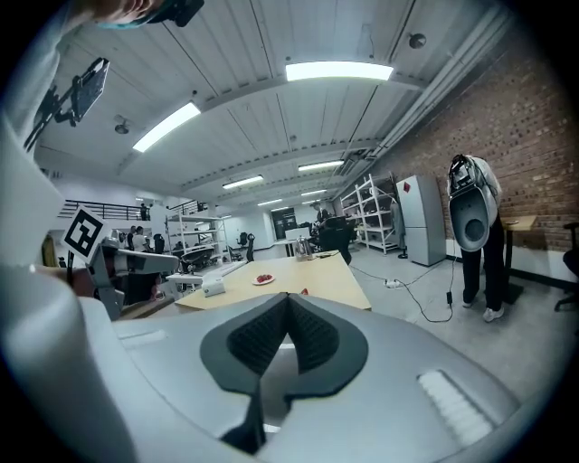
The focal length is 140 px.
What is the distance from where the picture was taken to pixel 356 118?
2.061 metres

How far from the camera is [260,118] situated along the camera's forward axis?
1.870 metres

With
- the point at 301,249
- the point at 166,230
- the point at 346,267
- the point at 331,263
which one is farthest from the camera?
the point at 166,230

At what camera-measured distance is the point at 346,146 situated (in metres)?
2.905

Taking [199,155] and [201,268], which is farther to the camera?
[199,155]

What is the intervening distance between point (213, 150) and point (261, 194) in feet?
8.956

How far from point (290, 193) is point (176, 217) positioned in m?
3.725

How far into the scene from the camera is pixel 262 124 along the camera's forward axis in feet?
6.589

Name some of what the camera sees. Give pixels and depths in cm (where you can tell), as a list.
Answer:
- plate (258, 283): 80.0 cm
- strawberry (304, 291)

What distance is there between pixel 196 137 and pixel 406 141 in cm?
406.1

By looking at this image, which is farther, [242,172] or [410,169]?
[242,172]

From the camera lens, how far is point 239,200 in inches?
199.16

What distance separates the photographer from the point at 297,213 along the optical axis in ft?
17.087

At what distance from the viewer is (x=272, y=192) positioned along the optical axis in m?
4.976

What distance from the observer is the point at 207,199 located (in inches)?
175.51

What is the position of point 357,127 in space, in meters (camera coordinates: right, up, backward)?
(1.437, 2.107, -2.349)

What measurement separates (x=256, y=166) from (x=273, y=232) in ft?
9.226

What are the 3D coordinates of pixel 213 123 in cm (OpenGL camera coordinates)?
(-120.9, 161.5, -167.4)
